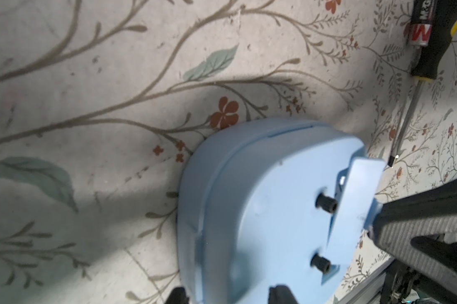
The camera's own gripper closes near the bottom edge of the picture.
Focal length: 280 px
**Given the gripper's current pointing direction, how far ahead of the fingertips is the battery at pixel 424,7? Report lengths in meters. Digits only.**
0.156

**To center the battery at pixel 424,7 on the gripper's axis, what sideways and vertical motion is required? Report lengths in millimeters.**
right 142; up 79

